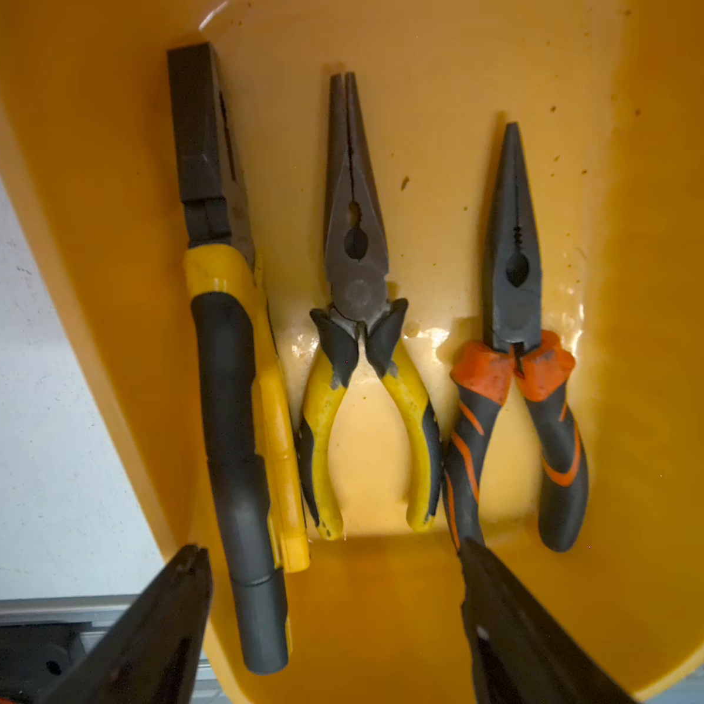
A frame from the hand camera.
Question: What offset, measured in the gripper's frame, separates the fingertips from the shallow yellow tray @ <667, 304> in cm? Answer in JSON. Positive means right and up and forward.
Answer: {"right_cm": 10.6, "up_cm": 4.3, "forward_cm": 5.4}

